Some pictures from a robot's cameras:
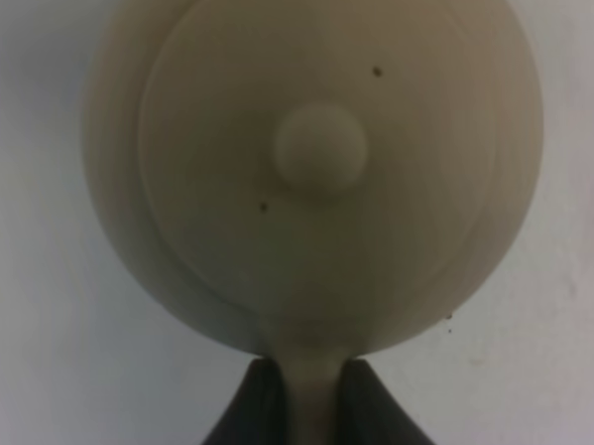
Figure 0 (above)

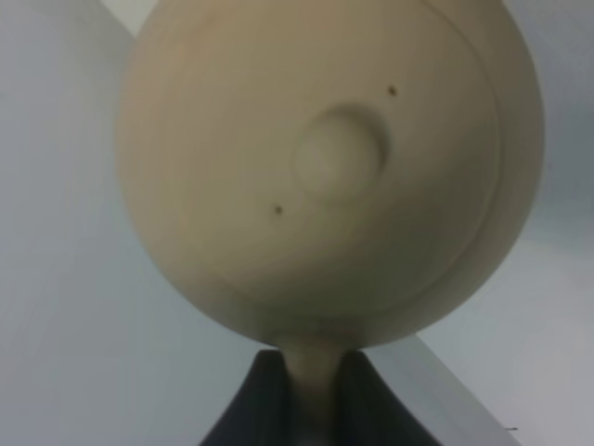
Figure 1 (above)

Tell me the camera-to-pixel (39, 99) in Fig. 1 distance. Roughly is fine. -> 0.29 m
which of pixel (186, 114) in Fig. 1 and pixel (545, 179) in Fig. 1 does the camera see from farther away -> Pixel (545, 179) in Fig. 1
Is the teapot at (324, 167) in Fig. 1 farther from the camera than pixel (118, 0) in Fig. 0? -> No
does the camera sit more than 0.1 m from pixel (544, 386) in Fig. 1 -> Yes
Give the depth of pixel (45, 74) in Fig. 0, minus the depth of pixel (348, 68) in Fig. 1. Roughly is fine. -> 0.09 m
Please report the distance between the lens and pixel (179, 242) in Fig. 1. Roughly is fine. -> 0.10 m
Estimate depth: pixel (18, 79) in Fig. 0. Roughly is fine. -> 0.18 m
